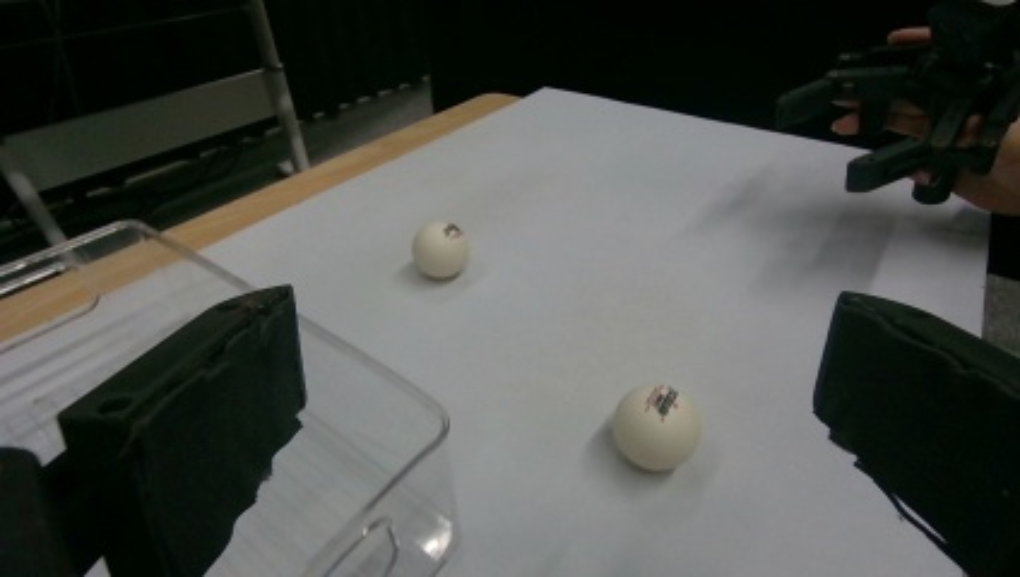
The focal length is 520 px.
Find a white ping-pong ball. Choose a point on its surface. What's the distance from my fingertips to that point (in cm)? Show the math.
Where the fingertips would meet: at (557, 318), depth: about 11.2 cm
White ping-pong ball: at (657, 421), depth: about 22.9 cm
Ahead = object depth - fingertip depth = 22.9 - 11.2 = 11.7 cm
Right of the fingertips: about 5.6 cm
Down from the fingertips: about 5.3 cm
Straight-line distance = sqrt(ahead^2 + right^2 + down^2) = sqrt(11.7^2 + 5.6^2 + 5.3^2) = 14.0 cm
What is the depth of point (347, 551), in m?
0.153
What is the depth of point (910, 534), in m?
0.223
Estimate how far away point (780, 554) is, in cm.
21.7
